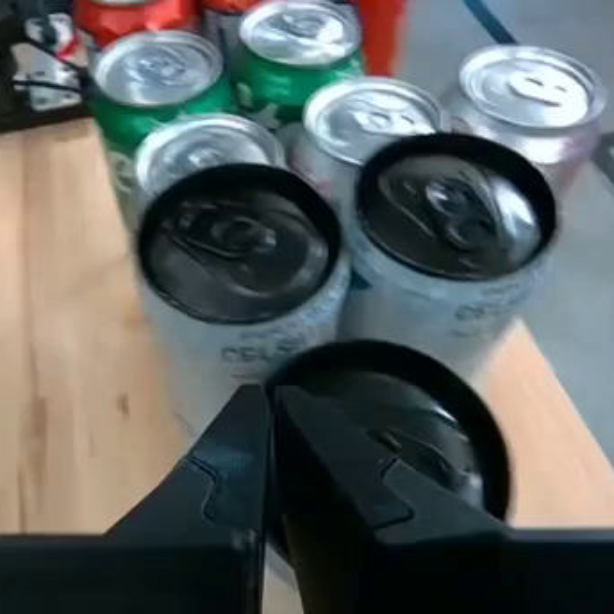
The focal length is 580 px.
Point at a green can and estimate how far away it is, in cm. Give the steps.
Location: (161, 79)
Edge pixels: (102, 134), (233, 97)
Apparent size = sqrt((233 - 102)**2 + (134 - 97)**2) = 136 px
Physical size ~ 6.0 cm
Distance from the camera = focal length * physical size / apparent size = 580 * 6.0 / 136 = 25.6 cm
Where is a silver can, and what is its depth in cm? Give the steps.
Location: (450, 224)
Edge pixels: (351, 216), (538, 279)
Apparent size = sqrt((538 - 351)**2 + (279 - 216)**2) = 197 px
Physical size ~ 4.9 cm
Distance from the camera = focal length * physical size / apparent size = 580 * 4.9 / 197 = 14.4 cm
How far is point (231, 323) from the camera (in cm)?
13.5
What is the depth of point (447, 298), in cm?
14.4
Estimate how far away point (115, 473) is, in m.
0.425
